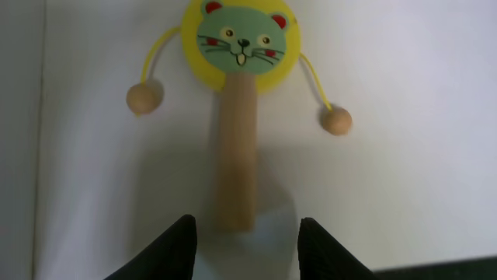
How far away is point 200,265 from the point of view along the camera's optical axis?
99 millimetres

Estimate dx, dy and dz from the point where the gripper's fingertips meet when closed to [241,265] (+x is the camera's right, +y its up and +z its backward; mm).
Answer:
(-3, -19, -2)

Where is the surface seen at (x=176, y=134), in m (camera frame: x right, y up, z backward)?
(-0.030, 0.003, -0.106)

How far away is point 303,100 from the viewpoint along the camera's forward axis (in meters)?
0.112

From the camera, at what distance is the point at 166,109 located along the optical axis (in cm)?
10.7

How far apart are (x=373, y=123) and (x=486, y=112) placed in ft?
0.214

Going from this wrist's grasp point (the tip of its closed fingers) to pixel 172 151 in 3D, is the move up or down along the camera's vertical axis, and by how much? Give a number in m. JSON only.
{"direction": "up", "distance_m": 0.027}

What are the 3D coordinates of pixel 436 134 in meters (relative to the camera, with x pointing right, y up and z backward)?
(0.094, 0.004, -0.126)

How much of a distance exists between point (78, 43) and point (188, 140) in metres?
0.062

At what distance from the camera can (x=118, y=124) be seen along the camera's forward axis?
105 mm

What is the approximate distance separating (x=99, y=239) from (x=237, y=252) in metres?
0.055

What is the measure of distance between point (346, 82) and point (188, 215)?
0.303ft

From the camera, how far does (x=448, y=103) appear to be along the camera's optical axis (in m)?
0.129

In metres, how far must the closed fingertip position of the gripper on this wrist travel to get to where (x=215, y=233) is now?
0.014

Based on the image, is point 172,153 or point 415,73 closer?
point 172,153

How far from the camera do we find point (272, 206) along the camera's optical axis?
4.13 inches

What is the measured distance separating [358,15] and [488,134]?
0.298 feet

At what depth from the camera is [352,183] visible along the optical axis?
0.381ft

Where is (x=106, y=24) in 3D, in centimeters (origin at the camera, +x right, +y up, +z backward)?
(-6.1, 5.1, -10.9)

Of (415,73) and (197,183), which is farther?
(415,73)

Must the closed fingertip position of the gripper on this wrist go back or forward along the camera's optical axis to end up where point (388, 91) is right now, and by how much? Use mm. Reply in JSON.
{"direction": "forward", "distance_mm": 25}

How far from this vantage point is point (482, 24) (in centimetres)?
13.8

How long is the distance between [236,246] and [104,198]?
56mm

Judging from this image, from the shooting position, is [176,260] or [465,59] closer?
[176,260]

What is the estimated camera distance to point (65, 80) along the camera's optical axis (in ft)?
0.342
